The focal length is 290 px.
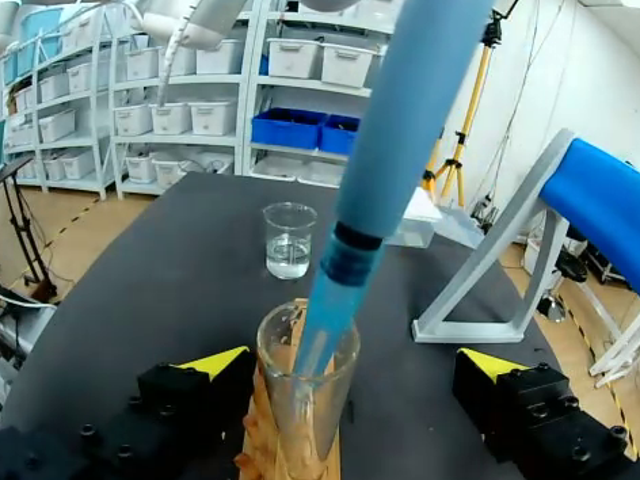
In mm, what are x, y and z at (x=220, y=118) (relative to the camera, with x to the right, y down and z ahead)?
(-662, -782, 1664)

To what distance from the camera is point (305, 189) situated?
62.7cm

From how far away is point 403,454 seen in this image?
0.190m

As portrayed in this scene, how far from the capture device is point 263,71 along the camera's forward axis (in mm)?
1540

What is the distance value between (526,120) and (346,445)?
2721 millimetres

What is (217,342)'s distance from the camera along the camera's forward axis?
277 millimetres

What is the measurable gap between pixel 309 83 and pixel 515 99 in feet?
5.718

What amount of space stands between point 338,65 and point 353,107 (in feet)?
2.291

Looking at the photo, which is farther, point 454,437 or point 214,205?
point 214,205

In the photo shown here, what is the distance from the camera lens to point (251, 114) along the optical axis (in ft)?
5.328

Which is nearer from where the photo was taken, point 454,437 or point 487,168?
point 454,437

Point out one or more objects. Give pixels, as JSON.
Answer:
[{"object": "clear test tube", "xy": [307, 411]}]

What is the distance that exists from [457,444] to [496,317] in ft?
0.704

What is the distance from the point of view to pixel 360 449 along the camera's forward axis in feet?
0.639

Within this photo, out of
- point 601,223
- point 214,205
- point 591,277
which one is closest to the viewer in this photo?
point 601,223

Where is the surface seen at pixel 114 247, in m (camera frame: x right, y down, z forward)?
(-0.337, 0.008, 0.378)

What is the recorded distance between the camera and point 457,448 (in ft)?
0.624

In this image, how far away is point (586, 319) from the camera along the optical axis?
55.06 inches
